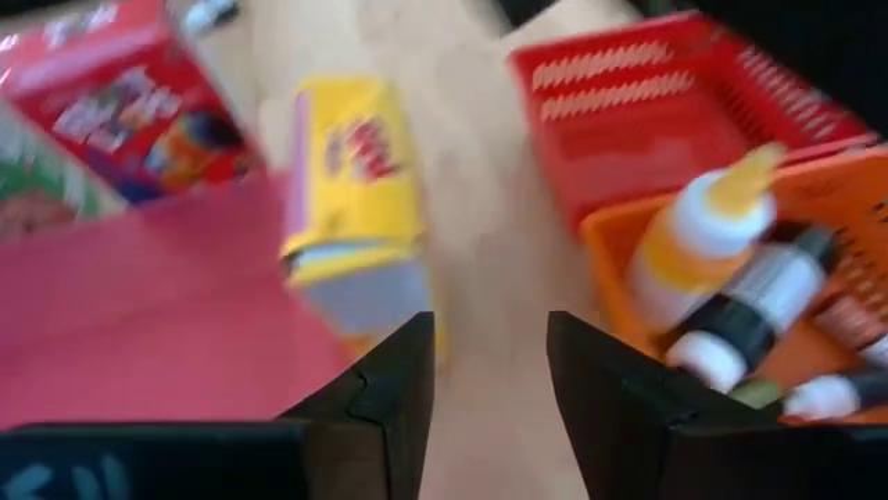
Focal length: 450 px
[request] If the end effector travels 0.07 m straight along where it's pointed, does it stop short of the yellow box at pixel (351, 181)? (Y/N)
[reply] N
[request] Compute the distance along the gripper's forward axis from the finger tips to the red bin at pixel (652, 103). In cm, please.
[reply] about 21.9 cm
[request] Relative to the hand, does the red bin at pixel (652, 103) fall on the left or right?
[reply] right
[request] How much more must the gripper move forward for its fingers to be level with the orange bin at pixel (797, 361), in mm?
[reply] about 84 mm
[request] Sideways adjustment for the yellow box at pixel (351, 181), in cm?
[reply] left by 3.8 cm
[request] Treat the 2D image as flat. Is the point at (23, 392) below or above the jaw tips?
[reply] below
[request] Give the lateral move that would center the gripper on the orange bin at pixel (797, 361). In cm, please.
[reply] right by 15.6 cm
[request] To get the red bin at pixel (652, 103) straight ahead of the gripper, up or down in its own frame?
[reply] up
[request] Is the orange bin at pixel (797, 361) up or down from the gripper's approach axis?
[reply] down
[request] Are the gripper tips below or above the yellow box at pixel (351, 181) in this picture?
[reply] below
